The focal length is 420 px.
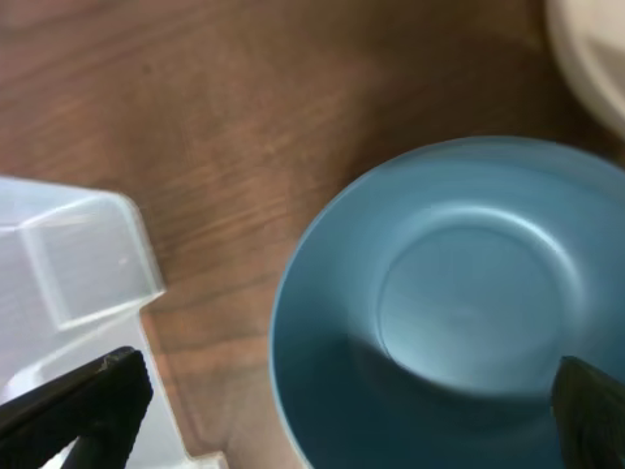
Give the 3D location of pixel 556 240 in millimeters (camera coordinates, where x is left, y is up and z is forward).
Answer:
(-118, -3, 194)

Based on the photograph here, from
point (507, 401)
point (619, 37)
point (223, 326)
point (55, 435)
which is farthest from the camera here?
point (223, 326)

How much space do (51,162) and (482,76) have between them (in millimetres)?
251

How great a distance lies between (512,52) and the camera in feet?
0.64

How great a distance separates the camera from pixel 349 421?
0.642 feet

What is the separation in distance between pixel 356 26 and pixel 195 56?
3.51 inches

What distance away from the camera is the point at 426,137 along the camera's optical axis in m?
0.21

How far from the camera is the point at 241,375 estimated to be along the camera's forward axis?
0.25 metres

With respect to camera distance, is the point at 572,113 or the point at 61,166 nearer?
the point at 572,113

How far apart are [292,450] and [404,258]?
130 millimetres

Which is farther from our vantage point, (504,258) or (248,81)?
(248,81)

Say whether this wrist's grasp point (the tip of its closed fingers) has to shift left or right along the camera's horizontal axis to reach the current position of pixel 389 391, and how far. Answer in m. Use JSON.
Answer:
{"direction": "right", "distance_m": 0.033}

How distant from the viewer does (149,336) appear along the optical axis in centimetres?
26.1

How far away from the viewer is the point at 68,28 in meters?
0.25

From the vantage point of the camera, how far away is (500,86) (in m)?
0.20

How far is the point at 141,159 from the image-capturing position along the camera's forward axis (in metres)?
0.25

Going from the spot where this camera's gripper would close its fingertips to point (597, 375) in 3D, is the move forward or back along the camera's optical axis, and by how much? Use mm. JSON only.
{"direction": "back", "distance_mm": 20}

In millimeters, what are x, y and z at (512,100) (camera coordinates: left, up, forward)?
(-97, 64, 196)

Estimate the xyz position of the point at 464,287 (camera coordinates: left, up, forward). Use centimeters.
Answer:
(-7.8, -2.7, 21.0)

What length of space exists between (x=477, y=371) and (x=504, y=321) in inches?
1.20

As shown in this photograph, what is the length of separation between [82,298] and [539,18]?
0.965ft

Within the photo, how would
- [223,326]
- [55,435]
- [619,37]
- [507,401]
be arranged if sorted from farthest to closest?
1. [223,326]
2. [507,401]
3. [619,37]
4. [55,435]

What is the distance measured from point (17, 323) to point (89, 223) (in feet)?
0.28

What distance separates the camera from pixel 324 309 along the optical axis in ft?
0.66

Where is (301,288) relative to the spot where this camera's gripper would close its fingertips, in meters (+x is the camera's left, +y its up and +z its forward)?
(0.011, 0.012, 0.084)

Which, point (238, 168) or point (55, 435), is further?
point (238, 168)

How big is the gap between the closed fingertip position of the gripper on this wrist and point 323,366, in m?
0.11
